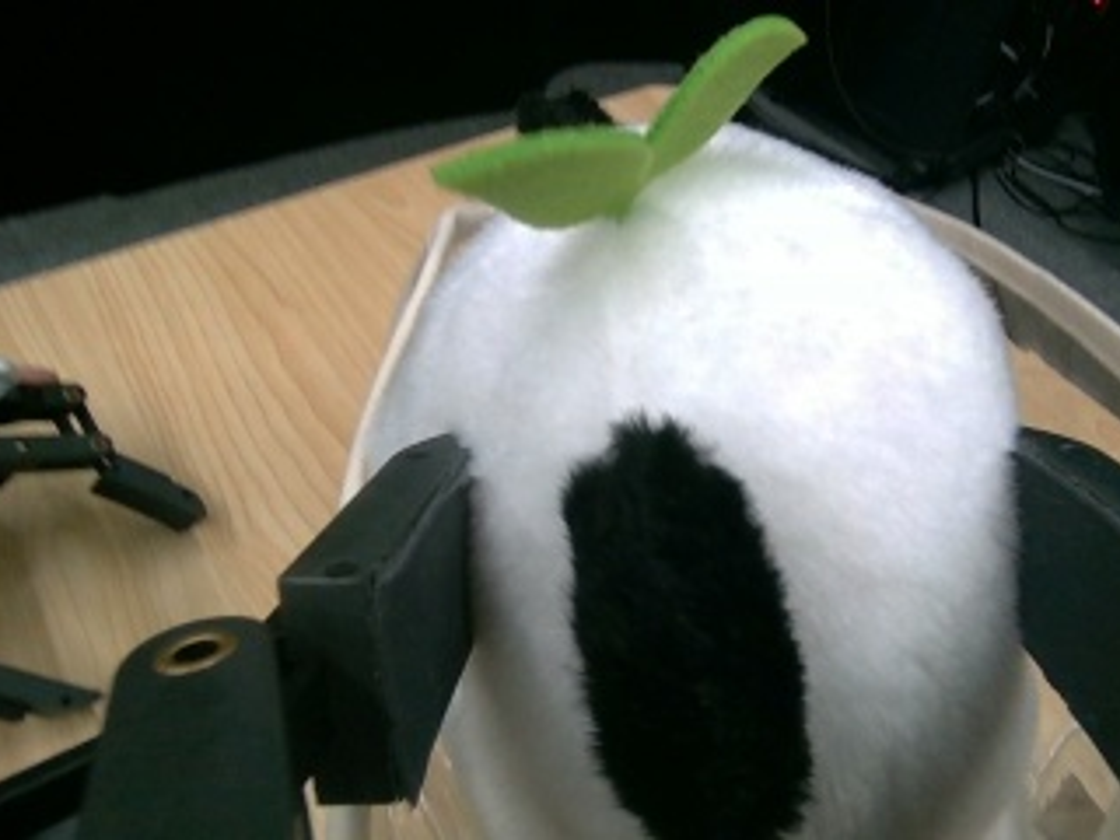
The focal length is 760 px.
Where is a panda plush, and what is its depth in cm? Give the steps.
Pixel: (705, 456)
Edges: (475, 505), (1012, 470)
Size in the image = sqrt((1012 - 475)^2 + (505 - 470)^2) = 538 px
Physical size: about 6.3 cm
Depth = focal length * physical size / size in the image = 760 * 6.3 / 538 = 8.9 cm
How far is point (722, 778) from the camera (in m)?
0.078
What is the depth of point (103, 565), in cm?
31.5
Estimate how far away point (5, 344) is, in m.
0.381
